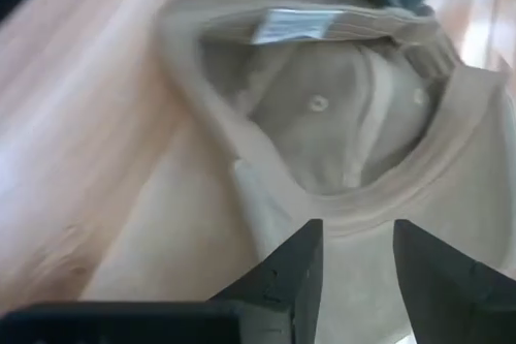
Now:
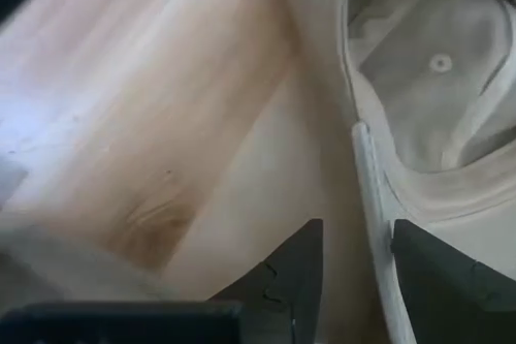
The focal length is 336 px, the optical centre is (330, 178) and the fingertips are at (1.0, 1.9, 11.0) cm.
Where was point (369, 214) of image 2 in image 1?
[254, 242]
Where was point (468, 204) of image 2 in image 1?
[371, 218]
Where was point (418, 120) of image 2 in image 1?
[310, 152]
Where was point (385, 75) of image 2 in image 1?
[272, 118]
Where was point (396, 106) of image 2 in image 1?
[287, 142]
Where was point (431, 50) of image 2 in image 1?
[308, 93]
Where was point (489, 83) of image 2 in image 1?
[364, 115]
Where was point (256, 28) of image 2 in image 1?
[147, 92]
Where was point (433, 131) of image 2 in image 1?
[326, 159]
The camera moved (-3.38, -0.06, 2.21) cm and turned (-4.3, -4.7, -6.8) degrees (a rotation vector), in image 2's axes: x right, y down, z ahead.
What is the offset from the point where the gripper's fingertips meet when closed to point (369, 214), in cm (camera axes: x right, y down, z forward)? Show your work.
In image 1: (254, 242)
Lens distortion: small
Corrected for the turn = (254, 242) rotated by (4.3, 4.7, 6.8) degrees = (278, 208)
Shift in x = 278 - 369 = -91 px
Pixels from centre = 278 - 330 = -52 px
Depth = (focal length * move right - pixels from centre * move ahead) / shift = (336 * (-3.38) - (-52) * 2.21) / (-91) = (-1135.68 - (-114.92)) / (-91) = -1020.76 / (-91) = 11.2 cm
Right of the camera = (x - centre x) * depth / focal length = (369 - 330) * 11.2 / 336 = 1.3 cm
Down from the camera = (y - centre y) * depth / focal length = (214 - 178) * 11.2 / 336 = 1.2 cm
Offset = (right, down, depth) - fingertips = (1.3, 1.2, 11.2) - (1.0, 1.9, 11.0) = (0.3, -0.7, 0.2) cm
Is that point where the fingertips would close? yes
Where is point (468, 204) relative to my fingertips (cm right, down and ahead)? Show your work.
In image 1: (371, 218)
Lens distortion: small
Corrected for the turn = (371, 218) rotated by (4.3, 4.7, 6.8) degrees = (395, 199)
Shift in x = 395 - 468 = -73 px
Pixels from centre = 395 - 330 = 65 px
Depth = (focal length * move right - pixels from centre * move ahead) / shift = (336 * (-3.38) - 65 * 2.21) / (-73) = (-1135.68 - 143.65) / (-73) = -1279.33 / (-73) = 17.5 cm
Right of the camera = (x - centre x) * depth / focal length = (468 - 330) * 17.5 / 336 = 7.2 cm
Down from the camera = (y - centre y) * depth / focal length = (204 - 178) * 17.5 / 336 = 1.4 cm
Offset = (right, down, depth) - fingertips = (7.2, 1.4, 17.5) - (1.0, 1.9, 11.0) = (6.2, -0.5, 6.5) cm
Is that point where the fingertips would close? no
